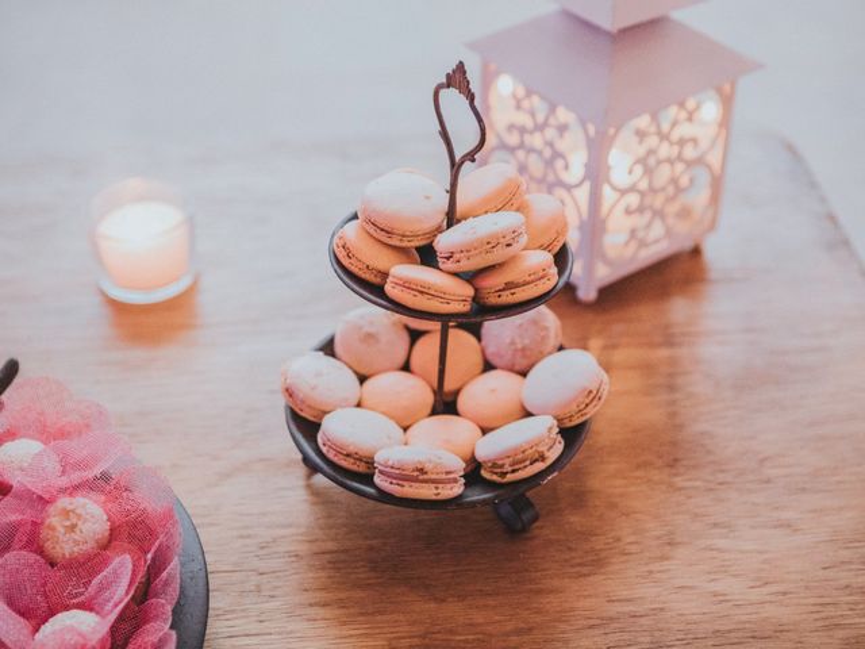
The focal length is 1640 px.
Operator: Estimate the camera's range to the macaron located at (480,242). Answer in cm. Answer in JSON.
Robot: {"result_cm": 70.9}
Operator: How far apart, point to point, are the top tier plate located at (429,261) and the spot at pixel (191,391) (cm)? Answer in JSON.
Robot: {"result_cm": 18.3}
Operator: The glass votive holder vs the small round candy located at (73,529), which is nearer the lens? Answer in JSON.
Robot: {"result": "small round candy"}
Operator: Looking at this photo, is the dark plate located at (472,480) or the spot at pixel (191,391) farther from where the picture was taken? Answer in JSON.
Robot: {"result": "spot at pixel (191,391)"}
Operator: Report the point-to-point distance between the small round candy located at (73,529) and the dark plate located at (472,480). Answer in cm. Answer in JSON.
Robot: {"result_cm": 18.0}
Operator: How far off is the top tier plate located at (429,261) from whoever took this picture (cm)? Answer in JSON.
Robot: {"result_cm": 74.9}
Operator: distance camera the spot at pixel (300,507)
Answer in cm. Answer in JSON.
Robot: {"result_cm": 80.1}
